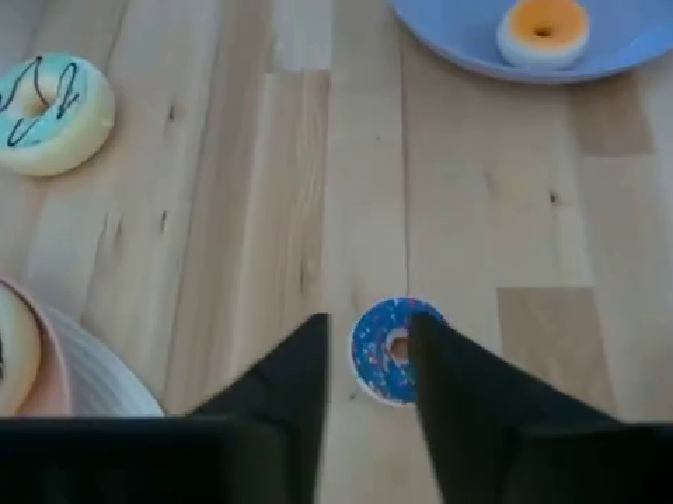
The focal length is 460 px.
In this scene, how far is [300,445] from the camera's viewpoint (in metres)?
0.066

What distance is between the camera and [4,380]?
0.200 metres

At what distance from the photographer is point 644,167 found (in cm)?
23.8

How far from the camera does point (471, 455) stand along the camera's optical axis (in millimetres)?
70

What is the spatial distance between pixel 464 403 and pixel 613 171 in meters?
0.219

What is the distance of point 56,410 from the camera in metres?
0.212

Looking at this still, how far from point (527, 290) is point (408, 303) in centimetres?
6.1

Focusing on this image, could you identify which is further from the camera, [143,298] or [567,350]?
[143,298]

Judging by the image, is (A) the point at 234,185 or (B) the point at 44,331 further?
(A) the point at 234,185

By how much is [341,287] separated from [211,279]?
0.231ft

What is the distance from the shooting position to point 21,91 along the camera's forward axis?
276mm

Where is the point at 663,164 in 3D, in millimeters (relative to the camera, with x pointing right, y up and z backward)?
(171, 46, -237)

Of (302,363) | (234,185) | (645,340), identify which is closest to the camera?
(302,363)

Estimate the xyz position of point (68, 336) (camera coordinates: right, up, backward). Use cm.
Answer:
(-14.2, -4.5, -23.7)

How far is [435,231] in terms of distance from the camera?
9.37 inches

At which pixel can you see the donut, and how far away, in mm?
(387, 349), 202 mm

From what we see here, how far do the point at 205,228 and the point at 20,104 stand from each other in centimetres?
14.3

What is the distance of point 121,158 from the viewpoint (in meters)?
0.281
